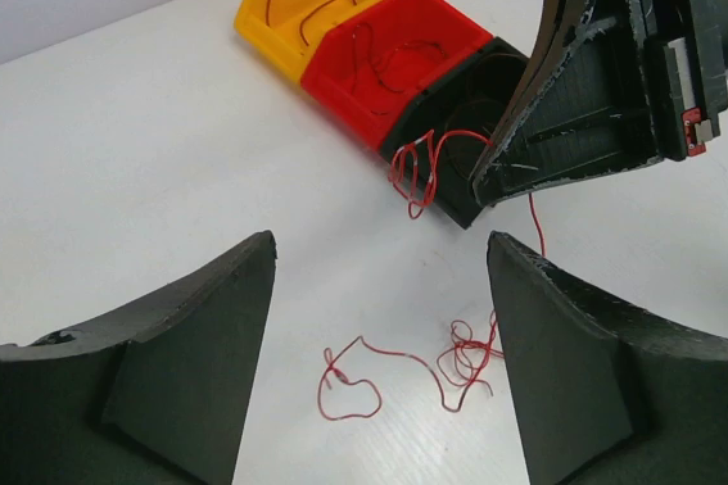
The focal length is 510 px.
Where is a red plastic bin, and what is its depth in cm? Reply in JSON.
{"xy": [370, 67], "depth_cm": 59.2}
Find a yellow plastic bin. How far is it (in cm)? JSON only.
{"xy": [286, 28], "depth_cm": 61.6}
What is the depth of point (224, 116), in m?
0.550
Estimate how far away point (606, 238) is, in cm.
51.4
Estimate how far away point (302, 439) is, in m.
0.392
